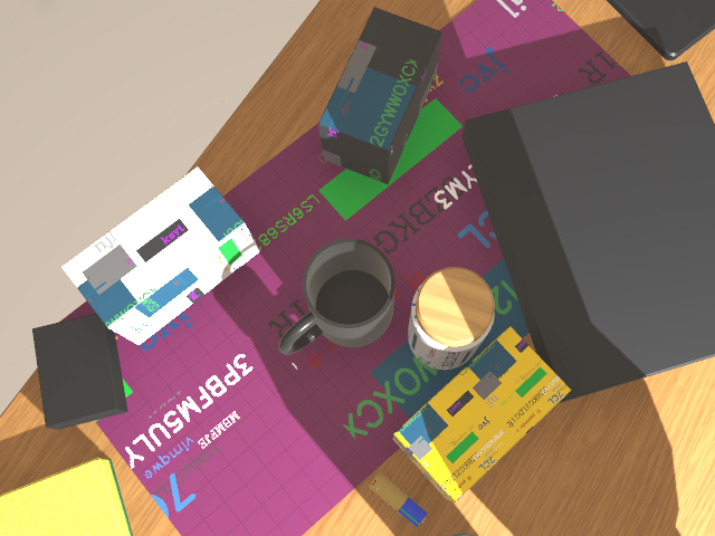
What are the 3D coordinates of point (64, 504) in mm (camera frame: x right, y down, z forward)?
(-227, 183, 608)

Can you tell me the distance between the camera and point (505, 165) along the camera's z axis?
2.162 feet

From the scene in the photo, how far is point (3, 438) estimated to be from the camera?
0.65 m

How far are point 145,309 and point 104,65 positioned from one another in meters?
1.29

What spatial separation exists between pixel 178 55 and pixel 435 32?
1.21 meters

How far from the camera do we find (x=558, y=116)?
67.0 cm

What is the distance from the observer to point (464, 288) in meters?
0.54

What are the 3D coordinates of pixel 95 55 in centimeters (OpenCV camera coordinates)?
(-58.3, -47.4, 174.4)

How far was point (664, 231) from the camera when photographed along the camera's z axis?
63.9 cm

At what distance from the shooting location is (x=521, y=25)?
0.74 metres

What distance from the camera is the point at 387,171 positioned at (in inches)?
26.22

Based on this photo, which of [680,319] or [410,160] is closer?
[680,319]

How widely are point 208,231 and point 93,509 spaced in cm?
23.3

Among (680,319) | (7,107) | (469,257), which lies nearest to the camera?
(680,319)

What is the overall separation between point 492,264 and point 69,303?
3.806 ft

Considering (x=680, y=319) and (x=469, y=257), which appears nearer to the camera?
(x=680, y=319)

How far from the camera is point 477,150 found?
66.4 centimetres

